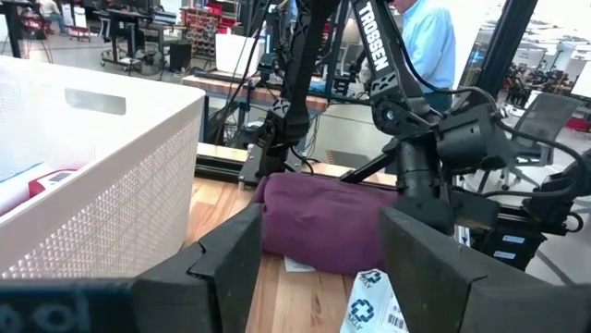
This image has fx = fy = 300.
Question: What's the additional depth of the spot at pixel column 204, row 153 compared with the spot at pixel column 298, row 200? I need it in millimeters.
Answer: 228

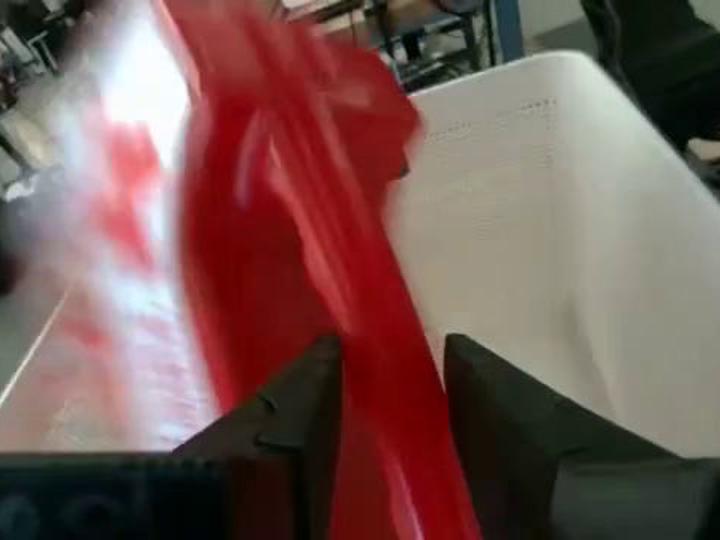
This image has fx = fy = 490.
Question: What's the additional depth of the spot at pixel column 5, row 126 compared with the spot at pixel column 662, row 231? I need it in millimeters.
Answer: 3454

